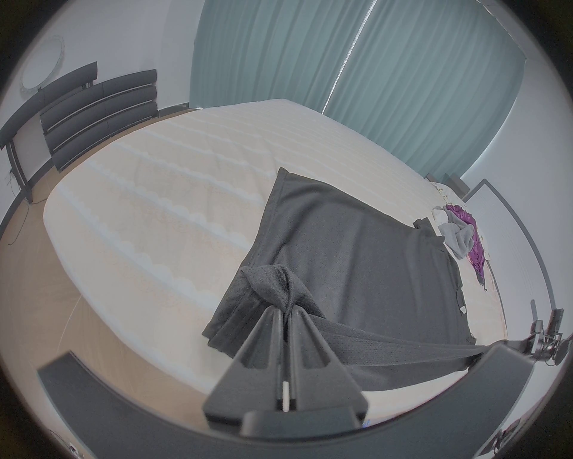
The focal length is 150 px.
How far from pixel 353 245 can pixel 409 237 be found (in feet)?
0.684

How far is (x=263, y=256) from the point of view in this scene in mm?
180

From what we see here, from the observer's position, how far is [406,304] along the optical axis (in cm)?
20.4

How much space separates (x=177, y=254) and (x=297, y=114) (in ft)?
3.070

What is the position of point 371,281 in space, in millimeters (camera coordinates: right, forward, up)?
(129, 209, -79)

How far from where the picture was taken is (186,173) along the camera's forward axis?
8.85 inches

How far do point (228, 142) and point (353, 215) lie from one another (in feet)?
1.065

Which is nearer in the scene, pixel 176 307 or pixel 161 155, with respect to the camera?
pixel 176 307

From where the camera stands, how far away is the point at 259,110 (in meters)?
0.599

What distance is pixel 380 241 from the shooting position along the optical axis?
0.895 feet

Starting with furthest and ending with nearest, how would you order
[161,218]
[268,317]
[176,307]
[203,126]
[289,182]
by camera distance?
[203,126] → [289,182] → [161,218] → [176,307] → [268,317]

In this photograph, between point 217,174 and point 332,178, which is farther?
point 332,178

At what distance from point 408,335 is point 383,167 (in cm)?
73.0

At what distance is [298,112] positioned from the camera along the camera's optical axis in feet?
2.555

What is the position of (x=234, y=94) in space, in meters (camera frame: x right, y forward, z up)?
(-0.571, 1.329, 1.489)

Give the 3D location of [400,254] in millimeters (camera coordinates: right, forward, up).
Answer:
(235, 273, -51)

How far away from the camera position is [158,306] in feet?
0.376

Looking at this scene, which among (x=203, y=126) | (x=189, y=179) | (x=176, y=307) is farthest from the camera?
(x=203, y=126)

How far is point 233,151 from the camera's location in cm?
30.7

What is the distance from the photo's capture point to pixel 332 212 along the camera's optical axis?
27.5 cm

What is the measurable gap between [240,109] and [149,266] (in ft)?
2.252

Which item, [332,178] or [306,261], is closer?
[306,261]

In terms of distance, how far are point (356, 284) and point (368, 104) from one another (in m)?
1.593
